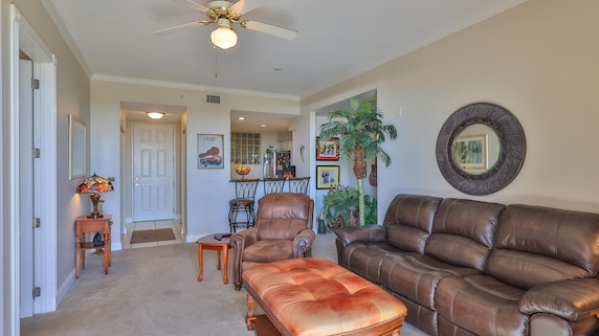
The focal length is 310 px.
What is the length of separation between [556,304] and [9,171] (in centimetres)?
319

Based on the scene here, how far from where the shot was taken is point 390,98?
406 cm

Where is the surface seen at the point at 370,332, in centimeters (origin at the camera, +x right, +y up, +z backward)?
(40, -93, -173)

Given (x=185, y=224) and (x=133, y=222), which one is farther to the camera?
(x=133, y=222)

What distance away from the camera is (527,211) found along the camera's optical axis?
7.66 feet

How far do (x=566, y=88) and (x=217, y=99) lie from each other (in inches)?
193

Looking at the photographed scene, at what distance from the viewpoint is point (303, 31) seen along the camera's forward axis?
11.0 feet

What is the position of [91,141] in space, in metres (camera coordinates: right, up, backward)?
(-3.27, 0.41, -4.87)

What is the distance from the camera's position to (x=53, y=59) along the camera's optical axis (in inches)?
113

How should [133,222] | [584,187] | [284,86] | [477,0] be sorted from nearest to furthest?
[584,187], [477,0], [284,86], [133,222]

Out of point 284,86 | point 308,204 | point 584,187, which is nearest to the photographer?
point 584,187

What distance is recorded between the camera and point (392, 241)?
327cm

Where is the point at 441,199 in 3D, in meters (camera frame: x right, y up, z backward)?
(1.43, -0.32, -3.10)

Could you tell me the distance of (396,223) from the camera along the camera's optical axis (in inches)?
134

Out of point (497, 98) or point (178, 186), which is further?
point (178, 186)

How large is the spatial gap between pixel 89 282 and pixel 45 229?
1.08 m

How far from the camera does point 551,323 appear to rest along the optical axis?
1.60 metres

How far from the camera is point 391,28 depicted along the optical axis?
329 cm

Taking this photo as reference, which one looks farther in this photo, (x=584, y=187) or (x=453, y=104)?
(x=453, y=104)

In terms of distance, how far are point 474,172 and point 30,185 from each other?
13.4 ft

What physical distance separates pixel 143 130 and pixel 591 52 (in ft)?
26.2

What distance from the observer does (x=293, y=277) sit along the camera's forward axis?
7.42 feet

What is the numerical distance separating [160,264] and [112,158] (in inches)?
79.1
